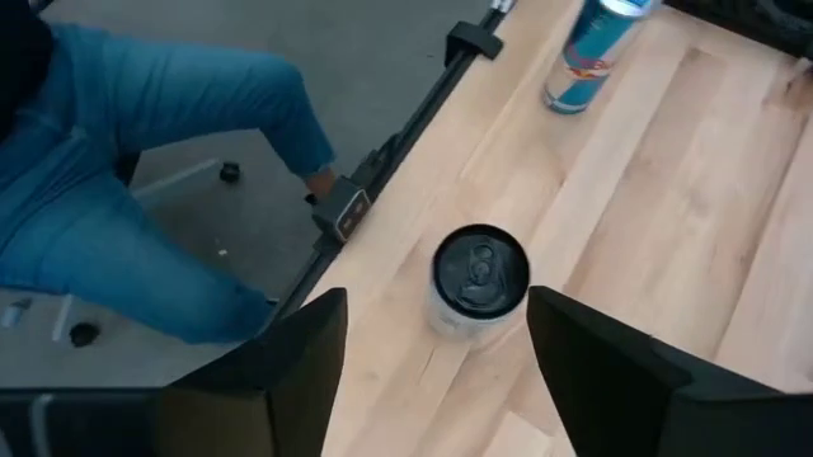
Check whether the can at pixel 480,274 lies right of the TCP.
Yes.
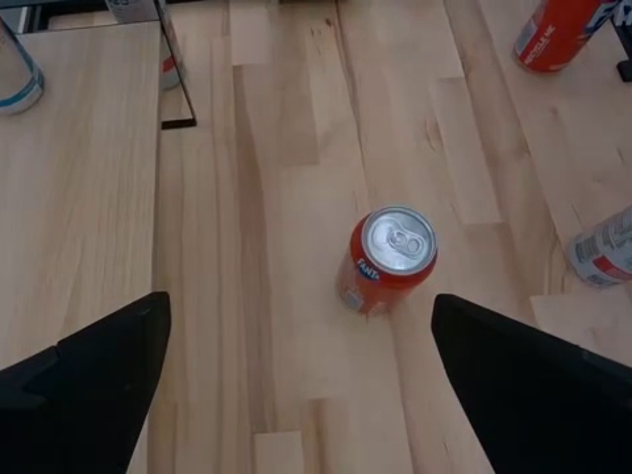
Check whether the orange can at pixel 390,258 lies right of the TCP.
Yes.
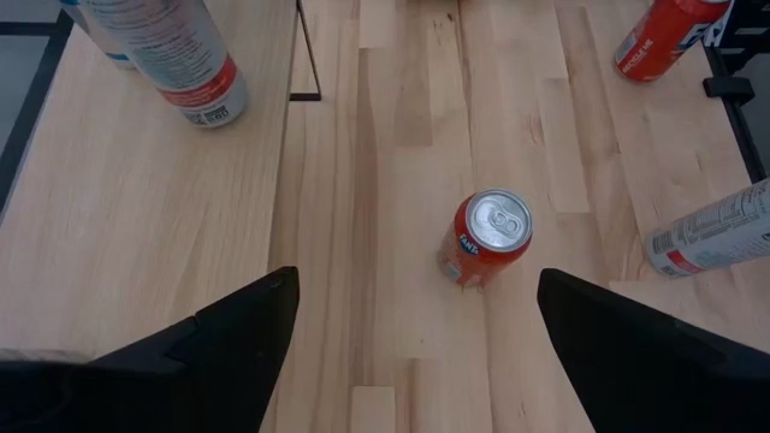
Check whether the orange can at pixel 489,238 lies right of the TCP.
Yes.
